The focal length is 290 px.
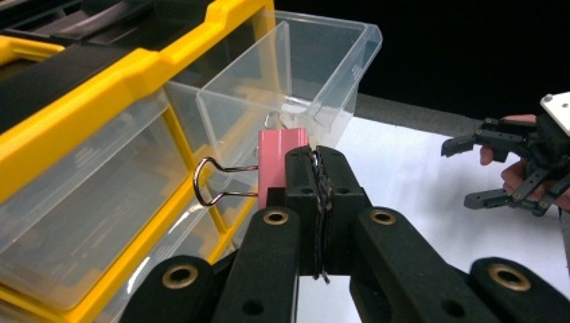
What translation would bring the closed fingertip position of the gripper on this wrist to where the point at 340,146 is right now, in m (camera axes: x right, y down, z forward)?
(0.094, -0.037, 0.429)

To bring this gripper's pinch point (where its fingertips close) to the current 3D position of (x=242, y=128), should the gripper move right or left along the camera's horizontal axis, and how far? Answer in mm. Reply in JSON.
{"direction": "left", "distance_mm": 35}

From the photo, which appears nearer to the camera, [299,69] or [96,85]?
[96,85]

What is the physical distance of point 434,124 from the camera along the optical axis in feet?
4.550

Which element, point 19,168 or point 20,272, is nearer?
point 19,168

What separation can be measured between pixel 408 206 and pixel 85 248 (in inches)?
16.21

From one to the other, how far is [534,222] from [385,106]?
1.162 m

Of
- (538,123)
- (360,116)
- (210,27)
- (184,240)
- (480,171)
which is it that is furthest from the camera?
(360,116)

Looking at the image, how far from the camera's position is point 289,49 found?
251 millimetres

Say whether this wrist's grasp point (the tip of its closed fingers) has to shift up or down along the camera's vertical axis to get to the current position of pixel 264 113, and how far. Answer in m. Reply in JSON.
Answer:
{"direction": "up", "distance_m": 0.033}

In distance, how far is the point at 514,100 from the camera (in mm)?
1204

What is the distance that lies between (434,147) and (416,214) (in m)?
0.156

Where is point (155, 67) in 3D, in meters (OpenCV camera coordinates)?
(-0.070, -0.051, 0.158)

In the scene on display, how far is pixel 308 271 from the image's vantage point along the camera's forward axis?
0.273 ft

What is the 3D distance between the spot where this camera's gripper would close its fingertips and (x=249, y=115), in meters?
0.065

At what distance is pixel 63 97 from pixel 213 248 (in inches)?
7.65

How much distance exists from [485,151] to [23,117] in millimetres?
447

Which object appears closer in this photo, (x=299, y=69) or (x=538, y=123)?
(x=299, y=69)

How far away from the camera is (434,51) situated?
3.976 feet

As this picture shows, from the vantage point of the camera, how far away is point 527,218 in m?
0.415

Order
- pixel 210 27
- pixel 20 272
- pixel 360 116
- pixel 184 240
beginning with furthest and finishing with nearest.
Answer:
pixel 360 116, pixel 184 240, pixel 210 27, pixel 20 272

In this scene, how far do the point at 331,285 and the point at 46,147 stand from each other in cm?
33.9

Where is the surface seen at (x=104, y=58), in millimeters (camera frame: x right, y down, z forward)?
(-99, -57, 159)

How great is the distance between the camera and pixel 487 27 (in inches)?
42.03

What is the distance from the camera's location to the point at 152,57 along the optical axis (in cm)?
15.7

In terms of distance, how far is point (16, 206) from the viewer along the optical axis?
0.119m

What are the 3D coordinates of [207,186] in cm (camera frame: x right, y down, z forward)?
(-6.4, 2.0, 24.4)
